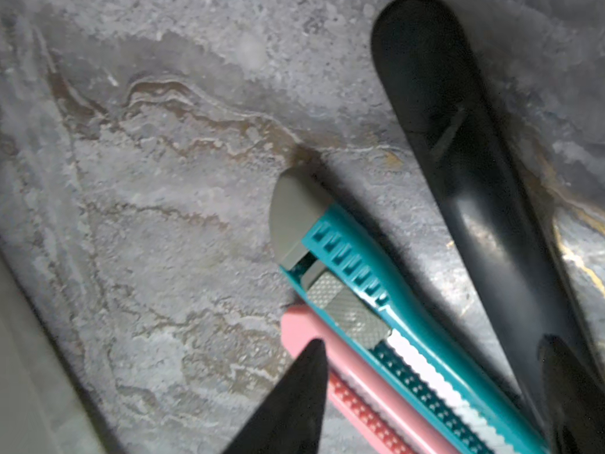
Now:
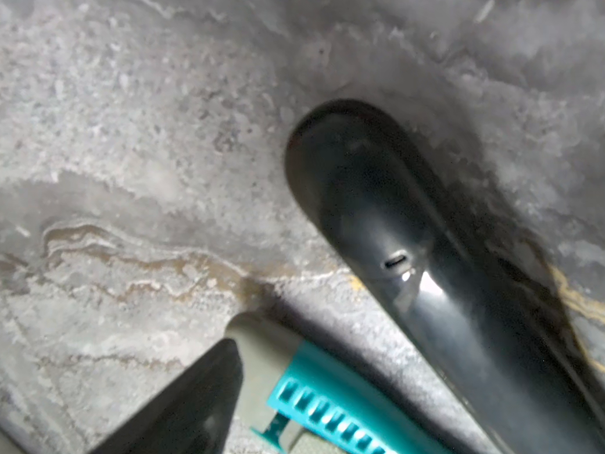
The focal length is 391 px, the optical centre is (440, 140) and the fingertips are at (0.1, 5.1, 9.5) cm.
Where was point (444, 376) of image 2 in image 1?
[451, 234]
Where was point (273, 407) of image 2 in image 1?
[305, 246]
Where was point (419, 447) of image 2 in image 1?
[412, 306]
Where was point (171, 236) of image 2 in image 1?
[245, 100]
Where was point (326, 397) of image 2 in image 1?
[349, 245]
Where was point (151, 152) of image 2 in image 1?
[249, 26]
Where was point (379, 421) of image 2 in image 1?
[386, 275]
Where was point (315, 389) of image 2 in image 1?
[342, 235]
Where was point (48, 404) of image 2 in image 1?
[78, 251]
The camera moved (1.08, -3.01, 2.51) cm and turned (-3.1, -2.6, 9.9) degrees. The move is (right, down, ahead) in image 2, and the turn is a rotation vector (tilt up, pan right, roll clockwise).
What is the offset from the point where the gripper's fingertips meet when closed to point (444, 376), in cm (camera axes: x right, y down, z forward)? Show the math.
Same point in image 1: (451, 234)
Lens distortion: small
Corrected for the turn = (451, 234) rotated by (3.1, 2.6, -9.9) degrees = (483, 207)
Shift in y = 207 - 376 = -169 px
Pixels from centre = 207 - 140 = 67 px
Depth = (focal length × move down - pixels from centre × move ahead) / shift = (391 × (-3.01) - 67 × 2.51) / (-169) = (-1176.91 - 168.17) / (-169) = -1345.08 / (-169) = 8.0 cm
Right of the camera ≈ 0.1 cm
Down from the camera ≈ 4.5 cm
Offset = (right, down, depth) - fingertips = (0.1, 4.5, 8.0) - (0.1, 5.1, 9.5) = (0.0, -0.6, -1.5) cm
Would the fingertips close on that exact spot? maybe
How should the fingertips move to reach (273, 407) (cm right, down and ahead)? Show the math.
Same point in image 1: (305, 246)
Lens distortion: small
Corrected for the turn = (305, 246) rotated by (3.1, 2.6, -9.9) degrees = (344, 242)
Shift in y = 242 - 407 = -165 px
Pixels from centre = 242 - 140 = 102 px
Depth = (focal length × move down - pixels from centre × move ahead) / shift = (391 × (-3.01) - 102 × 2.51) / (-165) = (-1176.91 - 256.02) / (-165) = -1432.93 / (-165) = 8.7 cm
Right of the camera ≈ -3.7 cm
Down from the camera ≈ 5.6 cm
Offset = (right, down, depth) - fingertips = (-3.7, 5.6, 8.7) - (0.1, 5.1, 9.5) = (-3.8, 0.5, -0.8) cm
Would the fingertips close on that exact spot? maybe
